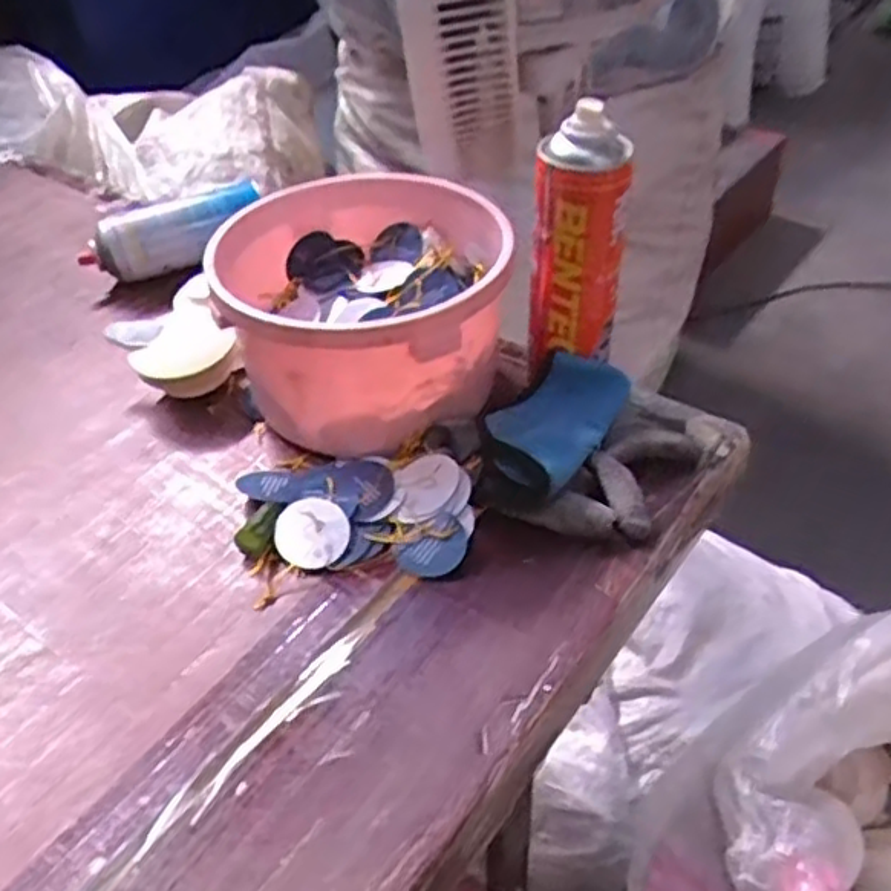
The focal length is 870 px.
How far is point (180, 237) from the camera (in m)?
0.832
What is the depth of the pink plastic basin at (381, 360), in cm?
68.5
